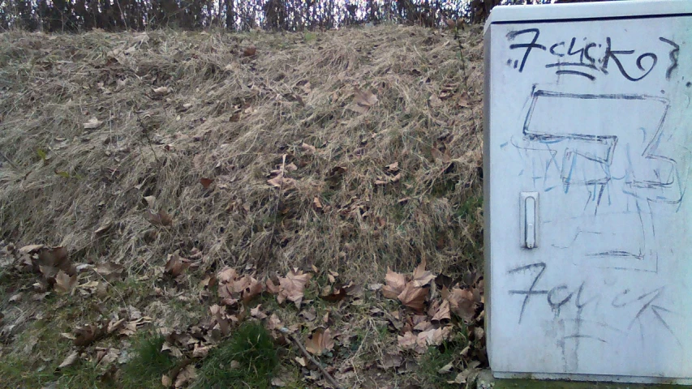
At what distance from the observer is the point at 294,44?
6.56 metres

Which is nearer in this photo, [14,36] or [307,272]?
[307,272]

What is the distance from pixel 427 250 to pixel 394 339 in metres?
0.84

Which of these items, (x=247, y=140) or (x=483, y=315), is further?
(x=247, y=140)

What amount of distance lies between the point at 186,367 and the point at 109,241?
1.72m

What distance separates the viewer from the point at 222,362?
10.2ft

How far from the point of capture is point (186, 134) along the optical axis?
5.14 meters

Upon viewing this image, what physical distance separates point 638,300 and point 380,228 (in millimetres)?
1932

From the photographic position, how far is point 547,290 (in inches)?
97.6

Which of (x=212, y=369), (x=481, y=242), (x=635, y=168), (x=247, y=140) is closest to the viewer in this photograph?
(x=635, y=168)

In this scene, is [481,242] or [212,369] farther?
[481,242]

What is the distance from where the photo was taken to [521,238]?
245cm

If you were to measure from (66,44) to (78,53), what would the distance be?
0.37 meters

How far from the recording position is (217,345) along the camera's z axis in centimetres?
323

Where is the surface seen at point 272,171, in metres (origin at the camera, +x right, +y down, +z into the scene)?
(-0.64, -0.20, 4.54)

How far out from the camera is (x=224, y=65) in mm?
6109

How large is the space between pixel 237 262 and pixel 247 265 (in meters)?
0.10

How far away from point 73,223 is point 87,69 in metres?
2.57

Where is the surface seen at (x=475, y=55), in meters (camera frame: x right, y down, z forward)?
(1.43, -1.54, 5.75)

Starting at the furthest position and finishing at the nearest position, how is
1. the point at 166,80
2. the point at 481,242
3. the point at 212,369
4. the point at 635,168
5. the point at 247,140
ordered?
the point at 166,80
the point at 247,140
the point at 481,242
the point at 212,369
the point at 635,168

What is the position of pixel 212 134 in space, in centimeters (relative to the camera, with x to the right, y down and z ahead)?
(-130, -58, 506)

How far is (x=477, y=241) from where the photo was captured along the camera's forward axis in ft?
12.7

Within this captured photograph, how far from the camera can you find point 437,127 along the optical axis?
15.5 feet
